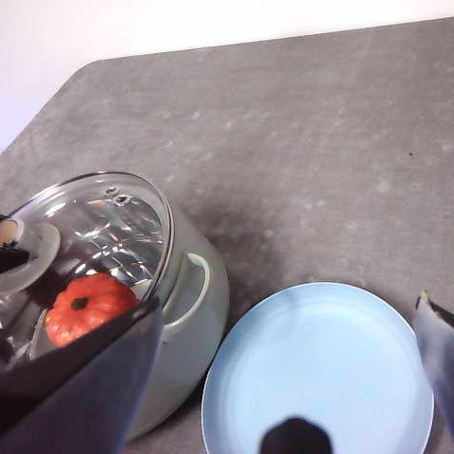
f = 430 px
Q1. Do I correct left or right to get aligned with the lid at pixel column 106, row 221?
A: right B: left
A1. B: left

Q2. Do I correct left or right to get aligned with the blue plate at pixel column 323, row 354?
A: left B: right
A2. B: right

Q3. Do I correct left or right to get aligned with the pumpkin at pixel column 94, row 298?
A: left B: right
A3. A: left

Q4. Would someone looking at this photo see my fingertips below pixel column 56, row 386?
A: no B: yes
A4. A: no

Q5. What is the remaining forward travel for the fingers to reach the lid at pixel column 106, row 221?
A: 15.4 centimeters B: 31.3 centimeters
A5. B: 31.3 centimeters

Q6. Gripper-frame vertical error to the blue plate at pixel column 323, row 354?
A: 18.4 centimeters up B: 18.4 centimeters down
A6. B: 18.4 centimeters down

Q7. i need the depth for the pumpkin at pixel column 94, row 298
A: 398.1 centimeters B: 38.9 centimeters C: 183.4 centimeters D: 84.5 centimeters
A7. B: 38.9 centimeters

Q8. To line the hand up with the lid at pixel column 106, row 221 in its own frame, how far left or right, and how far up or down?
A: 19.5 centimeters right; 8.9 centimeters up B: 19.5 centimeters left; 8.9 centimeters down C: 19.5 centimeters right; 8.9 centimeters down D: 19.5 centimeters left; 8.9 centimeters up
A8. B: 19.5 centimeters left; 8.9 centimeters down

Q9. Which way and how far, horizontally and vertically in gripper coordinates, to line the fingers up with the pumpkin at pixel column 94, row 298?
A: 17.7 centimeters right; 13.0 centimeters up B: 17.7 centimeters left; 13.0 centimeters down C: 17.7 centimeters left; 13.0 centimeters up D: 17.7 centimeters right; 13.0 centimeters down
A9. B: 17.7 centimeters left; 13.0 centimeters down

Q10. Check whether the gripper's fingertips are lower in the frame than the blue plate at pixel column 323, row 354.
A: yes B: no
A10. B: no

